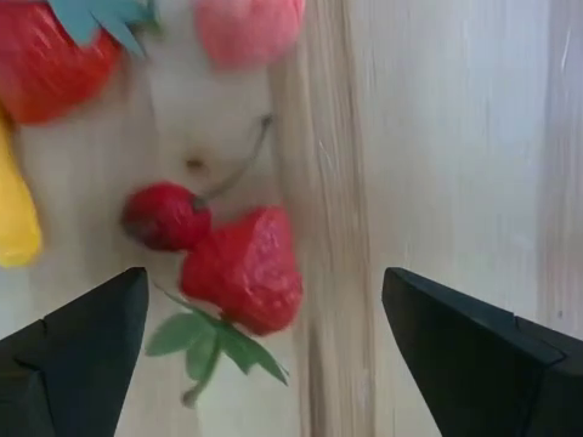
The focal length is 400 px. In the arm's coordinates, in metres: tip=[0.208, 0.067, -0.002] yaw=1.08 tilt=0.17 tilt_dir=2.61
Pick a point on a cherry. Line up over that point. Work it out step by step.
Cherry: pixel (165, 215)
Going straight down, the gripper lands at: (278, 284)
Offset right in the image ≈ -0.030 m
Offset up in the image ≈ 0.020 m
Image right, in the arm's axes = (cos(yaw), sin(yaw)) = (cos(1.08), sin(1.08)) = (0.471, 0.882)
Image up, in the arm's axes = (-sin(yaw), cos(yaw)) = (-0.882, 0.471)
Move = offset right × image right + offset up × image up = -0.030 × (0.471, 0.882) + 0.020 × (-0.882, 0.471) = (-0.032, -0.017) m
New position = tip + move = (0.208, 0.067) + (-0.032, -0.017) = (0.176, 0.050) m
Distance to move = √((-0.032)² + (-0.017)²) = 0.036 m
Lined up before the move (within 0.02 m)? 0.036 ≥ 0.02, so no
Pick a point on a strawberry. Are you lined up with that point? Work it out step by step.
Strawberry: pixel (242, 270)
Going straight down, the gripper lands at: (278, 284)
Offset right in the image ≈ -0.010 m
Offset up in the image ≈ 0.008 m
Image right, in the arm's axes = (cos(yaw), sin(yaw)) = (cos(1.08), sin(1.08)) = (0.471, 0.882)
Image up, in the arm's axes = (-sin(yaw), cos(yaw)) = (-0.882, 0.471)
Move = offset right × image right + offset up × image up = -0.010 × (0.471, 0.882) + 0.008 × (-0.882, 0.471) = (-0.012, -0.005) m
New position = tip + move = (0.208, 0.067) + (-0.012, -0.005) = (0.196, 0.062) m
Distance to move = √((-0.012)² + (-0.005)²) = 0.013 m
Lined up (within 0.02 m)? 0.013 < 0.02, so yes
